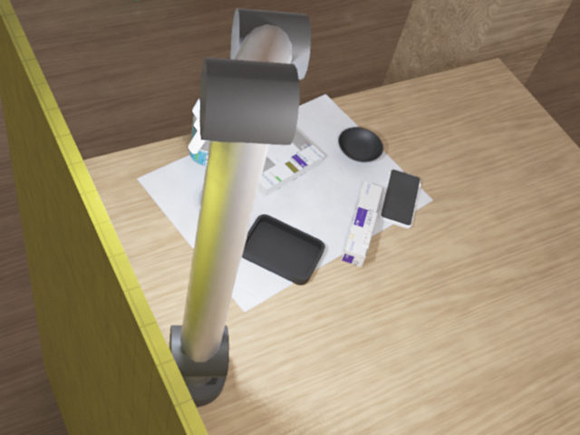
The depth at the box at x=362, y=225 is 156 cm.
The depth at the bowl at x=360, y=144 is 175 cm.
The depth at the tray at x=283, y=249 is 154 cm.
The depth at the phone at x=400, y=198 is 167 cm.
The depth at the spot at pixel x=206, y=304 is 107 cm.
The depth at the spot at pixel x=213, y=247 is 96 cm.
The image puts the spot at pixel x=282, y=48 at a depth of 91 cm.
